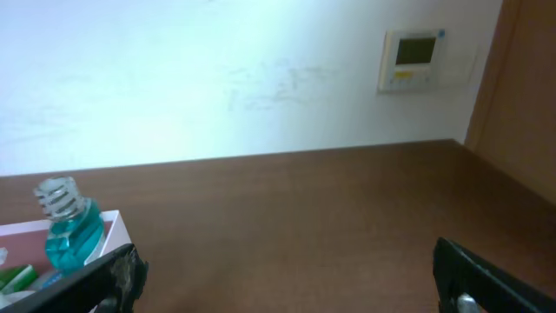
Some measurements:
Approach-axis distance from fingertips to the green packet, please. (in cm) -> Approximately 18.1 centimeters
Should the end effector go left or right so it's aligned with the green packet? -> Left
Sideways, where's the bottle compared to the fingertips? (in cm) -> 19.7 centimeters left
